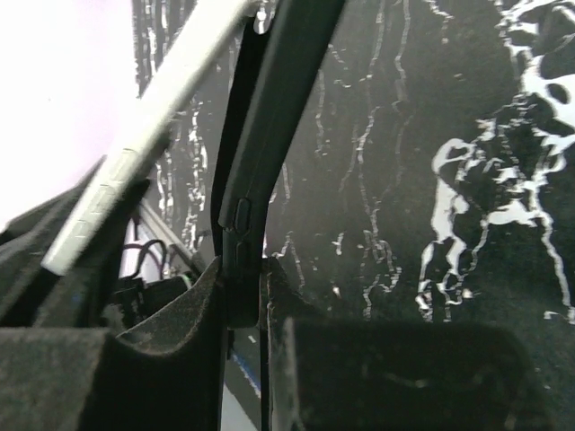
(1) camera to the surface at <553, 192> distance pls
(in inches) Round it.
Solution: 6 in.
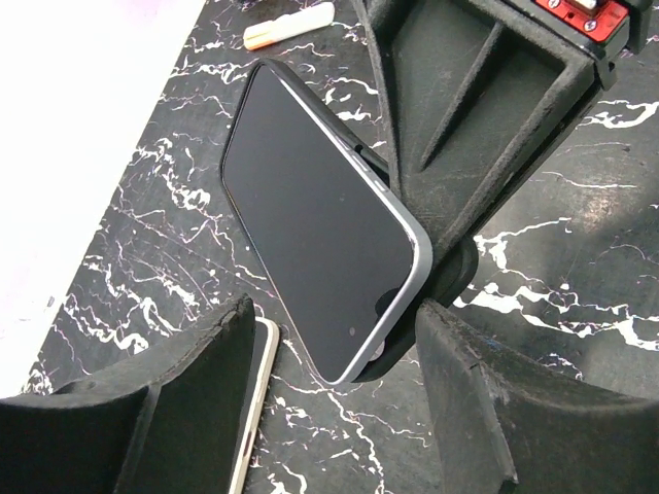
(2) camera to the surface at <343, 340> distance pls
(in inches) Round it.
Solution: 6 in.
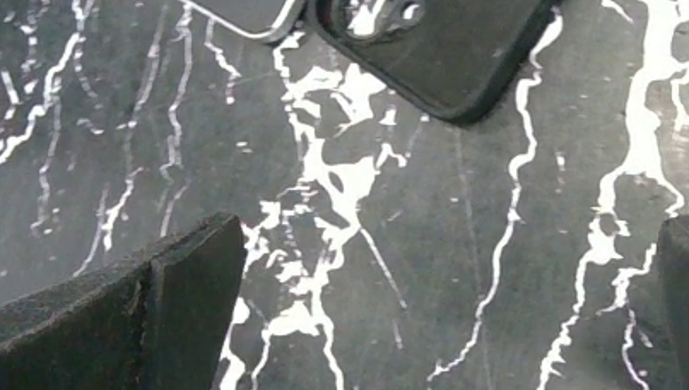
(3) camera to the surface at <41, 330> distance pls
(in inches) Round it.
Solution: 4 in.
